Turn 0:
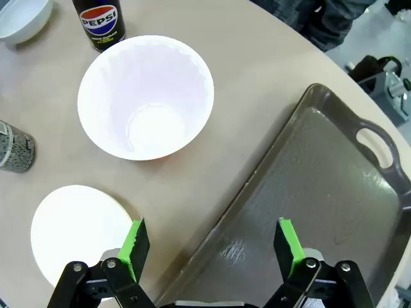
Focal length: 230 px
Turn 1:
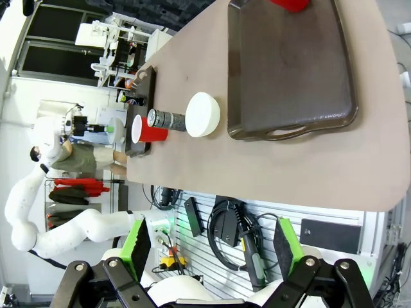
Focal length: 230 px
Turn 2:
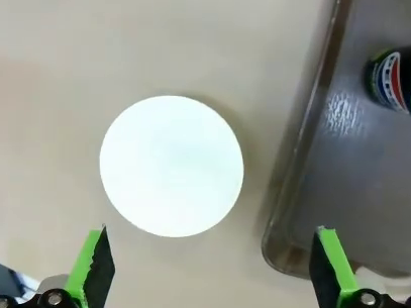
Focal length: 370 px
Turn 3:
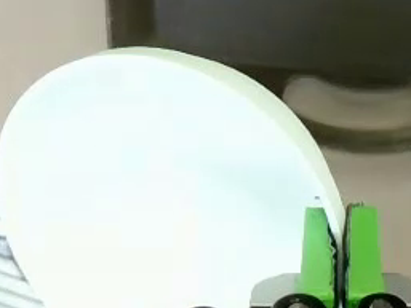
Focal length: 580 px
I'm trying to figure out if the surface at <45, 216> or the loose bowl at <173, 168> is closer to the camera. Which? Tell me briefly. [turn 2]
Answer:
The loose bowl at <173, 168>, it seems.
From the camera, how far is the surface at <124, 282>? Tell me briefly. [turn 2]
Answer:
Close to 36.6cm.
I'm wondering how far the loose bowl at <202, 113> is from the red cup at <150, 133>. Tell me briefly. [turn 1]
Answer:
Just about 28.1cm.
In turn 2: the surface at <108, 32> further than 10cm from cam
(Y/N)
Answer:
Y
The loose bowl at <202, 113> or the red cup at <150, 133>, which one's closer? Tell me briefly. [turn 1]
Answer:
It's the loose bowl.
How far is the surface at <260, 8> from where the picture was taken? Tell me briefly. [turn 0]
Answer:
Its depth is about 30.7cm.
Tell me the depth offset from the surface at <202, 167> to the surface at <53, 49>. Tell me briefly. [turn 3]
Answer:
Approximately 22.5cm.
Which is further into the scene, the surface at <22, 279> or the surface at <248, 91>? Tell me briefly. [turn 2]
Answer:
The surface at <22, 279> is further.
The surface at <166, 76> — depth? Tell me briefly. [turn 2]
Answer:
Close to 31.1cm.
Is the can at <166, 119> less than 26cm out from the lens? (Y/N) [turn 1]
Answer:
N
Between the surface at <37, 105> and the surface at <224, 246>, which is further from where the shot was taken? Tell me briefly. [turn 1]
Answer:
The surface at <37, 105>, by depth.
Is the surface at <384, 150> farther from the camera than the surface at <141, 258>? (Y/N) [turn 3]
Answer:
Y
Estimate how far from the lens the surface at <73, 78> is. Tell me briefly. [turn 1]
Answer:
The depth is 330.1cm.
